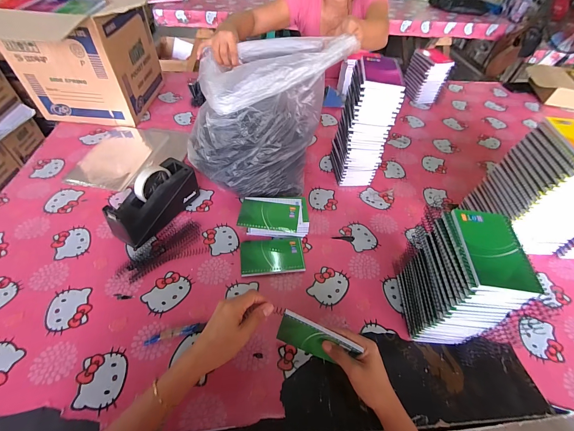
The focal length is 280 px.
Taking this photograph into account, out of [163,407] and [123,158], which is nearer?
[163,407]

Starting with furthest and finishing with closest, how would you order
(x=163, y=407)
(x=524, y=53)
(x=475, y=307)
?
(x=524, y=53), (x=475, y=307), (x=163, y=407)

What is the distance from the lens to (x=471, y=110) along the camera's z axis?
1128mm

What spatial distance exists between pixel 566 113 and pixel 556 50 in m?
0.989

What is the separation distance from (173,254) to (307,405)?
388 mm

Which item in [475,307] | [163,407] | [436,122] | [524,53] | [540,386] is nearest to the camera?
[163,407]

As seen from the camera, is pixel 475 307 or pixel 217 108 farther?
pixel 217 108

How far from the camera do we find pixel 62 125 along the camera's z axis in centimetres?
89.3

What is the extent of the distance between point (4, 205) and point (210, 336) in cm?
67.4

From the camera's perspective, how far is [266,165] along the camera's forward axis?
26.26 inches

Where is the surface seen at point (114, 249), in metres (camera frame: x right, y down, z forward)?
(-0.372, 0.074, 0.603)

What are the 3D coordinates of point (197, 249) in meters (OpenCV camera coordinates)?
(-0.197, 0.076, 0.617)

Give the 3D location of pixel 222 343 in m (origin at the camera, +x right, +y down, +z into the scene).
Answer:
(-0.091, 0.179, 0.388)

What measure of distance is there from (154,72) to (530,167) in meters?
1.151

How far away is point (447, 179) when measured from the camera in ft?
2.731

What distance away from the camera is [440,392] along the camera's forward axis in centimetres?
46.7

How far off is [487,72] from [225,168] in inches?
101.54

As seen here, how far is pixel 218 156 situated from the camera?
0.646 m

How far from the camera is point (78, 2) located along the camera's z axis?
31.84 inches

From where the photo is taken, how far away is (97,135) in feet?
2.864

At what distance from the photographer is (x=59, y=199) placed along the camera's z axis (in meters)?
0.692

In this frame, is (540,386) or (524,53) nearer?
(540,386)

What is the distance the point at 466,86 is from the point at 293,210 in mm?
1174
